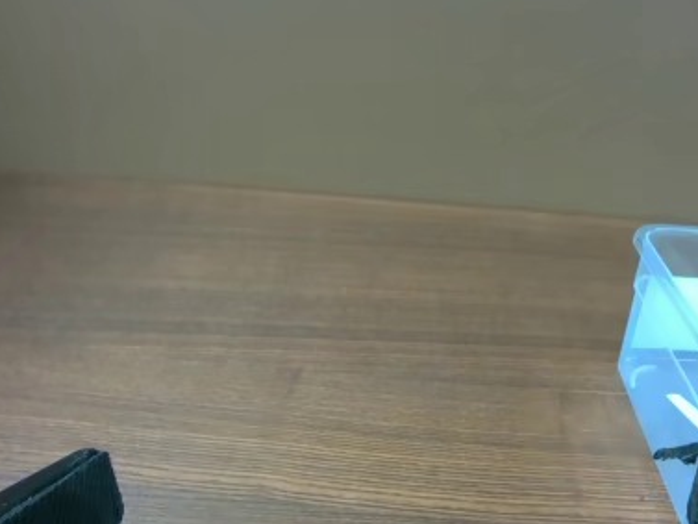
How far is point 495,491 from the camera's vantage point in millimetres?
303

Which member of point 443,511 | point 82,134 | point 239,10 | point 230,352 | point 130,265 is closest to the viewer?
point 443,511

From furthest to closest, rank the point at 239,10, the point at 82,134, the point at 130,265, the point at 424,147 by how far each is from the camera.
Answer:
1. the point at 82,134
2. the point at 424,147
3. the point at 239,10
4. the point at 130,265

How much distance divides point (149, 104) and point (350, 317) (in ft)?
1.101

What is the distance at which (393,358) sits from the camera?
0.397 m

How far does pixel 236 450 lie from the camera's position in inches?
12.90

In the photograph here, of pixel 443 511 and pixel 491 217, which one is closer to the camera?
pixel 443 511

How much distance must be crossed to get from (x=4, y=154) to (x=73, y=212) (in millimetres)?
160

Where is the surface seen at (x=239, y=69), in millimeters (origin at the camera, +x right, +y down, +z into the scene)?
(-103, -184, 589)

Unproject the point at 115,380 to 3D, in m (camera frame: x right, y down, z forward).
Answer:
(-0.140, 0.072, 0.376)

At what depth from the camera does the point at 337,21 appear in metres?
0.551

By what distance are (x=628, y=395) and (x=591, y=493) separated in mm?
90

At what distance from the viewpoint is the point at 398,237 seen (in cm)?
54.6

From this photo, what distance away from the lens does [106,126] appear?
639mm

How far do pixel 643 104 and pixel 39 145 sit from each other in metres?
0.612

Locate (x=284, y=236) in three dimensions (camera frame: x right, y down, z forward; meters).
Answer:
(-0.056, -0.023, 0.542)

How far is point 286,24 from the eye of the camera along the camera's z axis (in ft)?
1.839

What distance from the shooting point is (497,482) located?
0.309 metres

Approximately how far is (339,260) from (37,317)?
0.728 feet

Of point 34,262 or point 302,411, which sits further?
point 34,262

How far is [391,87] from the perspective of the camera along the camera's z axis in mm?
574

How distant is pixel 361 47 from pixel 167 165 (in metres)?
0.242

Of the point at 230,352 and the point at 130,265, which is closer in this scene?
the point at 230,352
